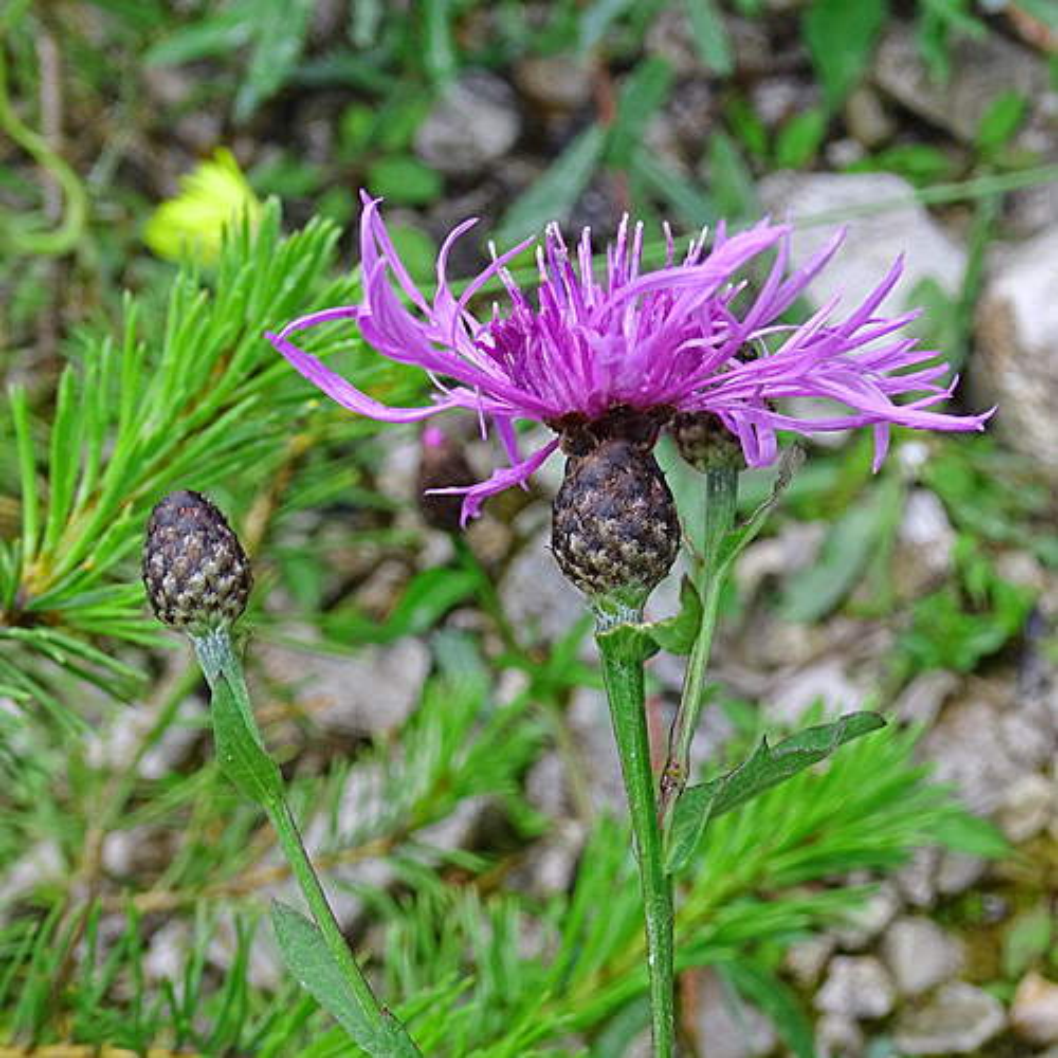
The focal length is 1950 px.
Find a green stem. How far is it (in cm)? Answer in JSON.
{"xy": [284, 824], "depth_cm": 13.2}
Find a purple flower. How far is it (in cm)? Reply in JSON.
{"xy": [631, 348], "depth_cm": 14.1}
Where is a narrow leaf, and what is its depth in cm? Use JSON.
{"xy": [758, 779], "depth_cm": 13.1}
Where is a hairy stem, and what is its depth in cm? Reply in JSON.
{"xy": [705, 637], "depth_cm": 13.8}
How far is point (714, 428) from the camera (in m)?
0.148
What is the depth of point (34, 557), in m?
0.173
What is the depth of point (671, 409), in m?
0.143
